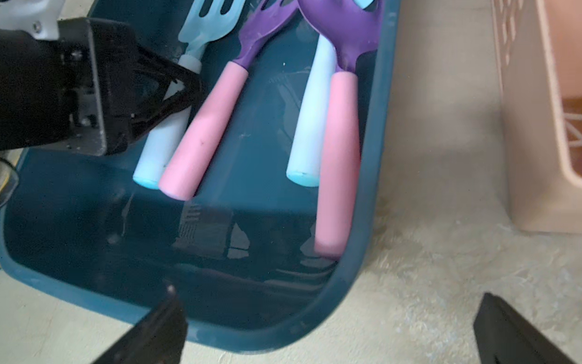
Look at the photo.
nearer to lens (the storage box near [48, 253] / point [550, 347])	point [550, 347]
distant one of the purple rake near [258, 24], point [298, 268]	the purple rake near [258, 24]
depth at point [550, 162]	3 inches
range to point [187, 253]	9 inches
point [566, 297] z-depth	6 inches
